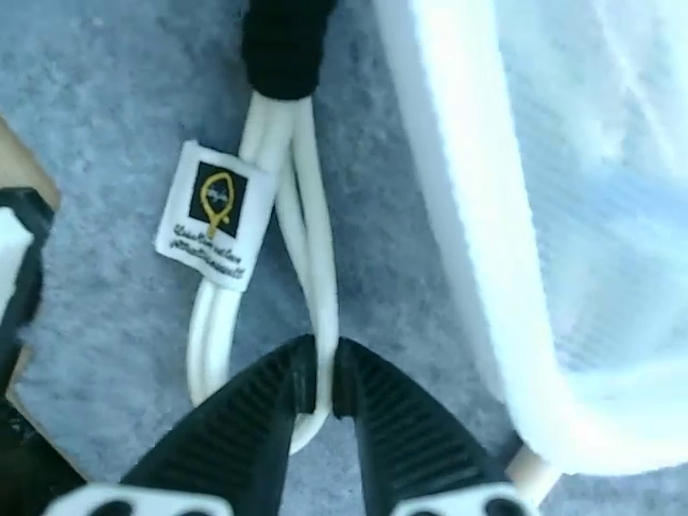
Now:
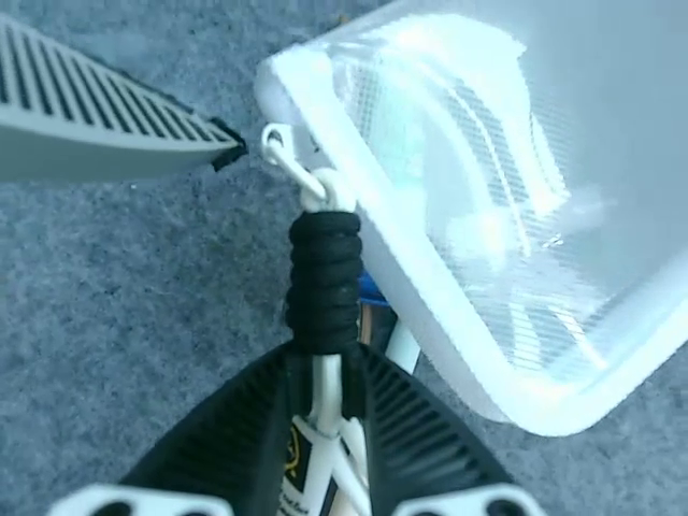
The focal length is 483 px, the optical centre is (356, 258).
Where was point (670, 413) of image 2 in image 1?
out of view
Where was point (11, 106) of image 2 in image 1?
moved
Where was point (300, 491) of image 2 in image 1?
out of view
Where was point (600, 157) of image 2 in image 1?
out of view
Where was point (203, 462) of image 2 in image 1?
on the gripper
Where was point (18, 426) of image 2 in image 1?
[113, 361]
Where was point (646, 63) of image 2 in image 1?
out of view
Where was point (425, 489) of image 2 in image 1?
on the gripper
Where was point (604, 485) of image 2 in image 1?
out of view
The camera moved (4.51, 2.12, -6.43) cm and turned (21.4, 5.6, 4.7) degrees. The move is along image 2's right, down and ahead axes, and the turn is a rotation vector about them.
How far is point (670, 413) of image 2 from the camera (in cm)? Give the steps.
In image 1: out of view, so can't triangulate
Depth ≈ 19.2 cm
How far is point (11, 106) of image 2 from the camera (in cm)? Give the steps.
In image 1: it moved, so can't triangulate
Depth ≈ 6.9 cm
